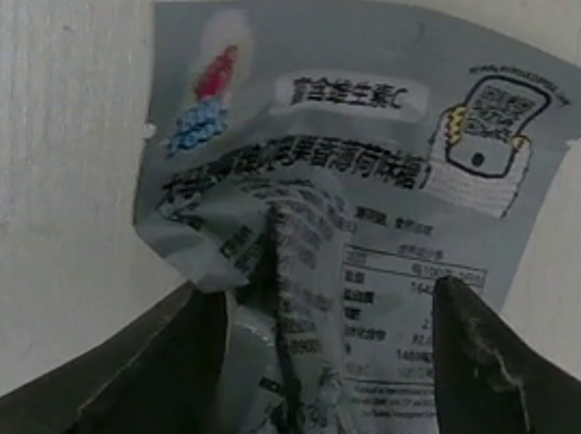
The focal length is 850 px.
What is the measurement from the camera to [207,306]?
13.4cm

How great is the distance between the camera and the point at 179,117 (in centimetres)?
11.9

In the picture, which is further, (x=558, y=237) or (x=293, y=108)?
(x=558, y=237)

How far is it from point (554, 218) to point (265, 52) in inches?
2.84

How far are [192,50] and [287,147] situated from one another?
30mm

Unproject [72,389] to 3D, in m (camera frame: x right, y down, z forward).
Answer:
(-0.024, 0.019, 0.096)

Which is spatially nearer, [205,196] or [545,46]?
[205,196]

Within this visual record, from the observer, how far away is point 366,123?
0.148 metres

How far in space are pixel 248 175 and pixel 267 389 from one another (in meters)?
0.033

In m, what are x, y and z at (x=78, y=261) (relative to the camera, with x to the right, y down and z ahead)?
(-0.038, 0.008, 0.157)

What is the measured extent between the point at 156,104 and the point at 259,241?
2.7 centimetres

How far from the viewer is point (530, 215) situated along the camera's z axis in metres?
0.163

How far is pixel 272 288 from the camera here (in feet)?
0.430

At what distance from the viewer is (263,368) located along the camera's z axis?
129 mm

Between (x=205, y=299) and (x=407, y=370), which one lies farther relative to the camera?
(x=407, y=370)

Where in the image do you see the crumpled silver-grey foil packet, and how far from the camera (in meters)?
(362, 134), 0.149 meters

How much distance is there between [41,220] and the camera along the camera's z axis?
154mm

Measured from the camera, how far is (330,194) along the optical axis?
148 mm
